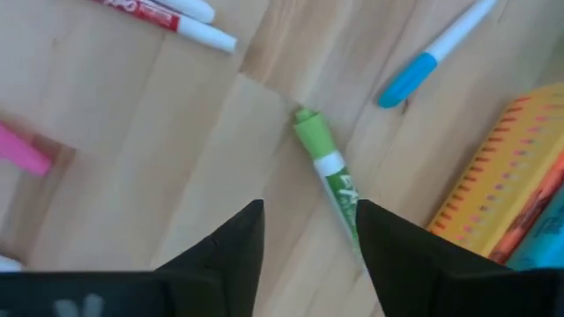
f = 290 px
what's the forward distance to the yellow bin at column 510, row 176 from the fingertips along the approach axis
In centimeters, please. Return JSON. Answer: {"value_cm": 4.1}
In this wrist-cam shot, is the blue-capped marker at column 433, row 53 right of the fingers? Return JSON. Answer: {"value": true}
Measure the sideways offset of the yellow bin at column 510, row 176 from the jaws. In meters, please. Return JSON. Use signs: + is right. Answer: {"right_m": 0.110}
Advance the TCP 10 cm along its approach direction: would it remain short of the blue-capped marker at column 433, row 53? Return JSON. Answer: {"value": false}
